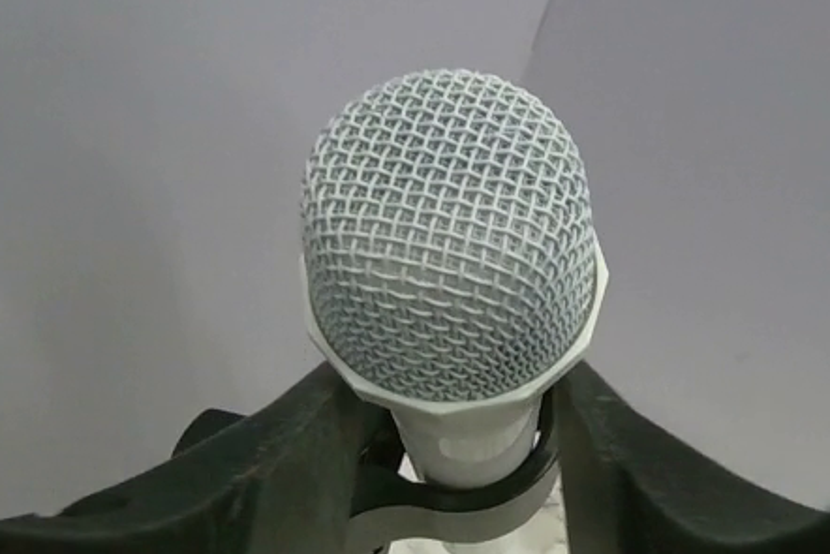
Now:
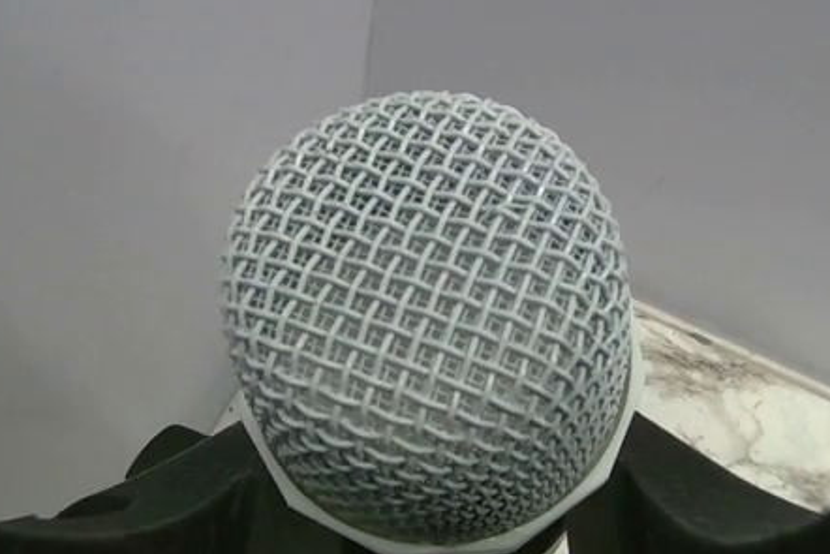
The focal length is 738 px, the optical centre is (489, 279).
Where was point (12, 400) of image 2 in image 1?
[95, 423]
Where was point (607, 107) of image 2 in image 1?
[702, 278]
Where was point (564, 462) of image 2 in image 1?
on the gripper
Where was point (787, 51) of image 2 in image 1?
out of view
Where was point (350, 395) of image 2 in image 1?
moved
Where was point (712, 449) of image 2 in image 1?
out of view
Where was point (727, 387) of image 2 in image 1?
out of view
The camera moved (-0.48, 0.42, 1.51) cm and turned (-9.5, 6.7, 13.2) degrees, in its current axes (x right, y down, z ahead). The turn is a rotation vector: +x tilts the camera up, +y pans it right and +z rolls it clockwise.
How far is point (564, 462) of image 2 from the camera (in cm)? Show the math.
Same point in image 1: it moves with the camera, so can't triangulate
Depth ≈ 8.0 cm
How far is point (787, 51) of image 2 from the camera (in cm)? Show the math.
Same point in image 1: out of view, so can't triangulate
Depth ≈ 38.4 cm
